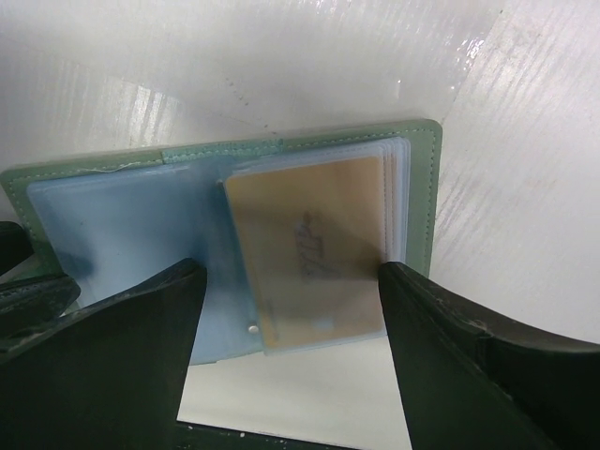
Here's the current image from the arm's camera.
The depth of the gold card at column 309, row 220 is 0.139 m.
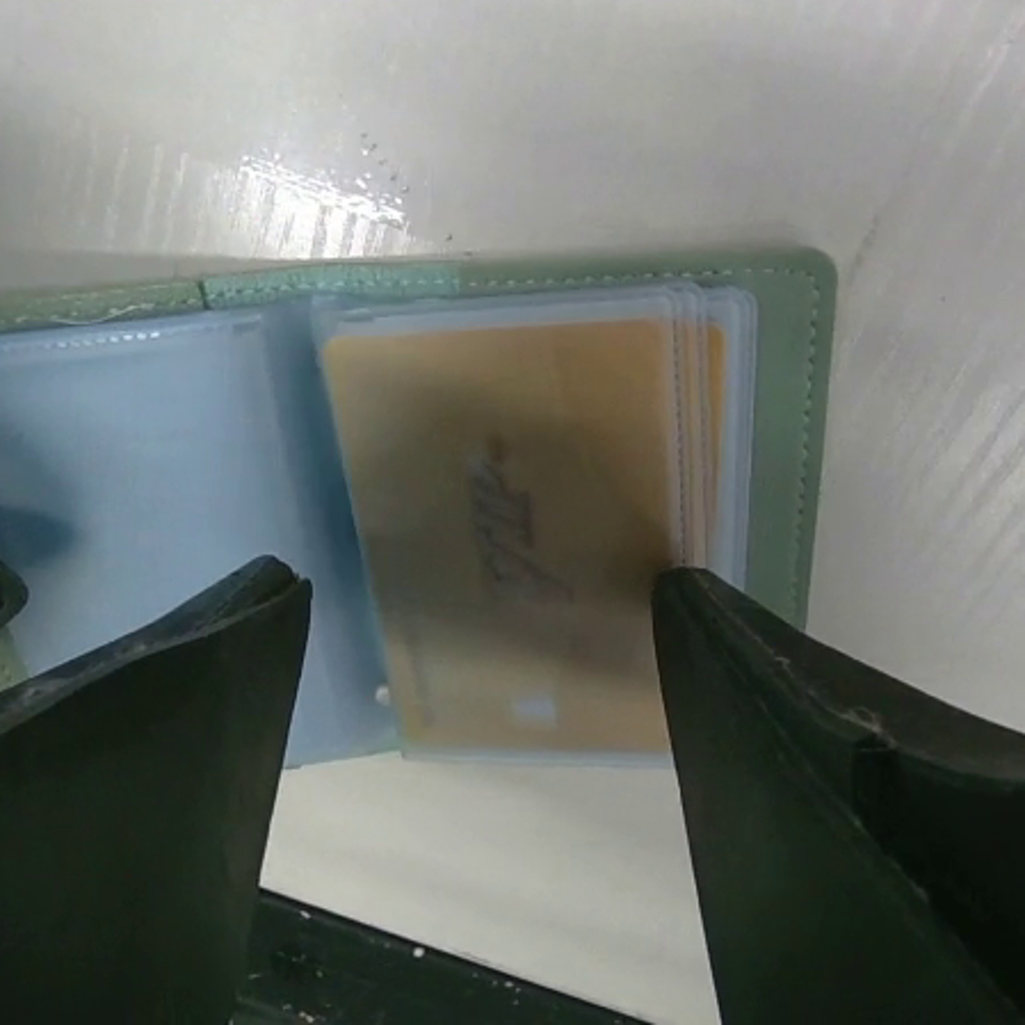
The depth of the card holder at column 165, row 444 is 0.155 m.
